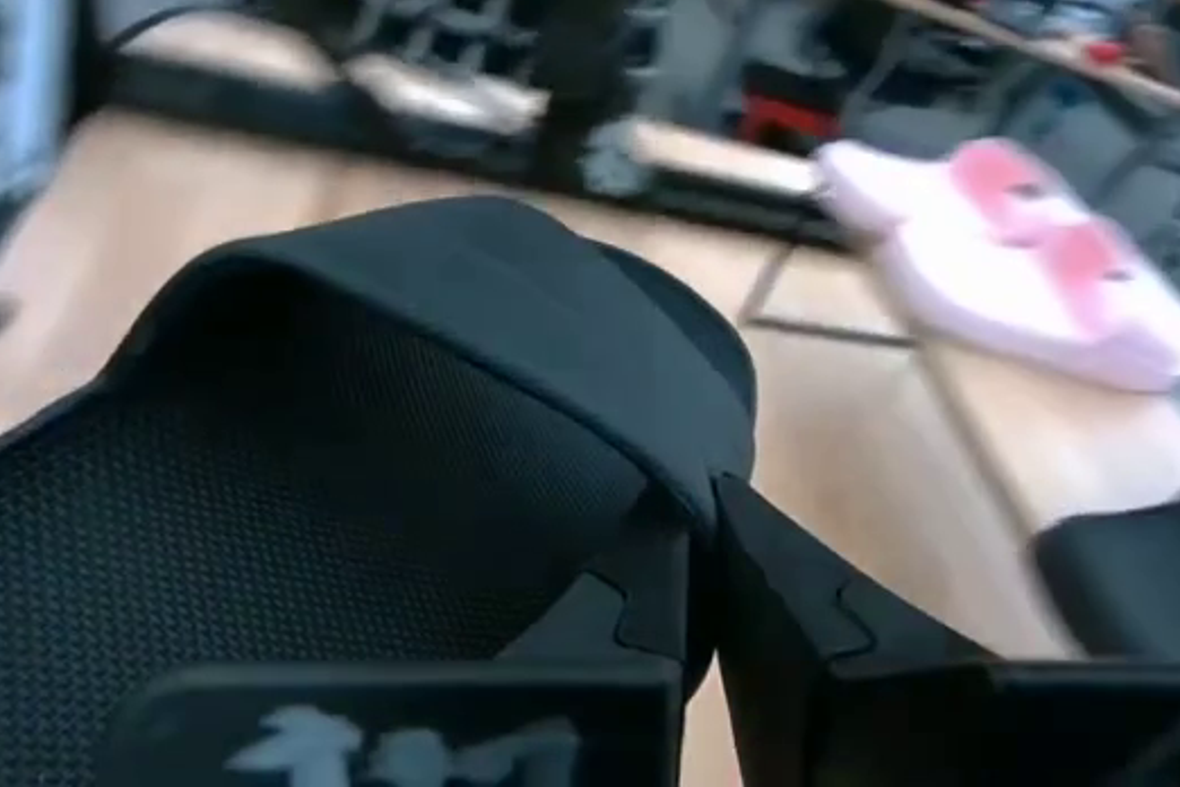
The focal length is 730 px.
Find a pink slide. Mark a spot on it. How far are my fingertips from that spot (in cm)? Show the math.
Where the fingertips would meet: pixel (694, 508), depth ~ 10.9 cm
Pink slide: pixel (1018, 274), depth ~ 45.9 cm
Forward = object depth - fingertip depth = 45.9 - 10.9 = 35.0 cm
Right of the fingertips ~ 24.0 cm
Down from the fingertips ~ -8.8 cm
Total distance = sqrt(forward**2 + right**2 + down**2) = sqrt(35.0**2 + 24.0**2 + (-8.8)**2) = 43.3 cm
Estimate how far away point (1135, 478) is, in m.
0.401
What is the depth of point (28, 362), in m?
0.393
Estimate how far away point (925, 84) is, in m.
2.847
